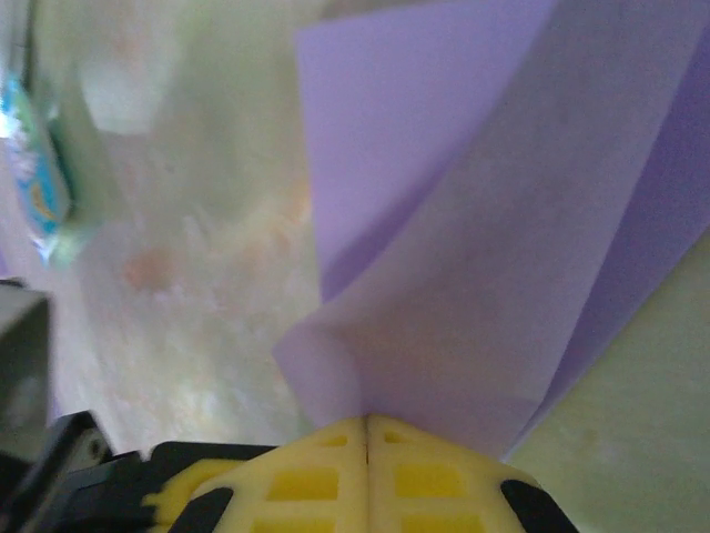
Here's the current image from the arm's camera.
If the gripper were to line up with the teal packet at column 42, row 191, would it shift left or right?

left

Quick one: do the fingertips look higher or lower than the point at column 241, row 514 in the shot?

higher

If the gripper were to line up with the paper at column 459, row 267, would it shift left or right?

right

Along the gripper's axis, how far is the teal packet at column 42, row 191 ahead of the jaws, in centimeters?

about 15.7 centimeters

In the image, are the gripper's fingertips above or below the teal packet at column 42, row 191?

below

